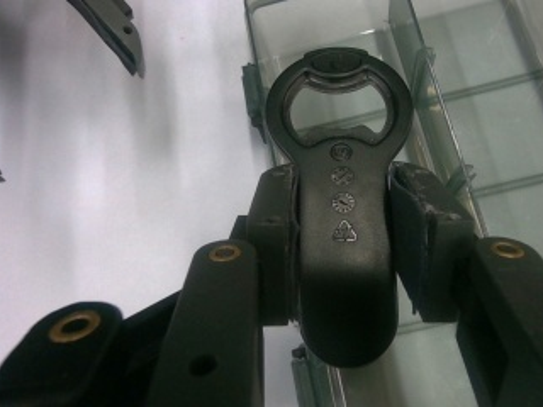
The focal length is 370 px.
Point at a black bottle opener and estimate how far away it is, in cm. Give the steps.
Pixel: (340, 156)
Edge pixels: (339, 48), (339, 365)
Size in pixels = 365 − 48 = 317 px
Actual size ≈ 8.3 cm
Distance from the camera = focal length × actual size / size in pixels = 370 × 8.3 / 317 = 9.7 cm
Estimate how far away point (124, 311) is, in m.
0.171
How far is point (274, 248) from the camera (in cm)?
7.6
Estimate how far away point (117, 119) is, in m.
0.198
